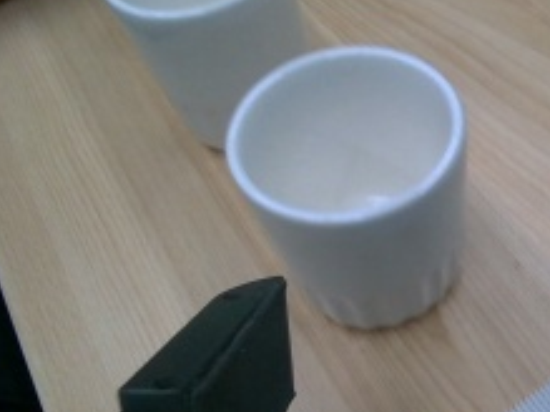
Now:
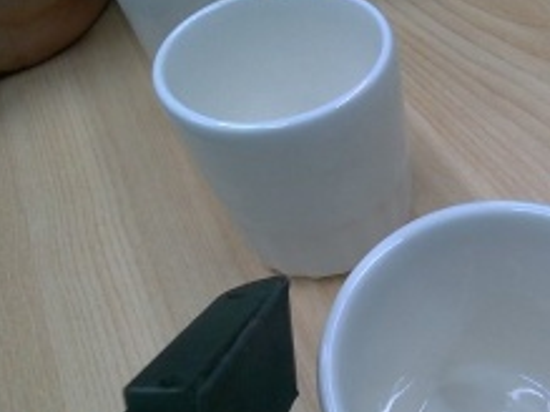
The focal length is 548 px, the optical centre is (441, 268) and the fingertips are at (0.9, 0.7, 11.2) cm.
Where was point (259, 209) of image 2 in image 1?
[192, 86]
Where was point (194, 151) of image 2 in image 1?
[139, 49]
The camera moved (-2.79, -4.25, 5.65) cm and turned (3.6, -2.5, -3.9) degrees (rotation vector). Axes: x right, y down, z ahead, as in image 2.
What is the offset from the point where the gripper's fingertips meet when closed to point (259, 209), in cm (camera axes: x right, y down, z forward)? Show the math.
Same point in image 1: (192, 86)
Lens distortion: small
Without the rotation = (192, 86) rotated by (-3.6, 2.5, 3.9) degrees = (236, 111)
Disparity in y = 111 − 209 = -98 px
Pixels from centre = 111 − 268 = -157 px
Depth = (focal length × move down − pixels from centre × move ahead) ÷ disparity = (548 × (-4.25) − (-157) × 5.65) ÷ (-98) = (-2329 − (-887.05)) ÷ (-98) = -1441.95 ÷ (-98) = 14.7 cm
Right of the camera = (x − centre x) × depth ÷ focal length = (259 − 441) × 14.7 ÷ 548 = -4.9 cm
Down from the camera = (y − centre y) × depth ÷ focal length = (209 − 268) × 14.7 ÷ 548 = -1.6 cm
From the fingertips = (right, down, depth) − fingertips = (-4.9, -1.6, 14.7) − (0.9, 0.7, 11.2) = (-5.8, -2.3, 3.5) cm
Between the fingers? no
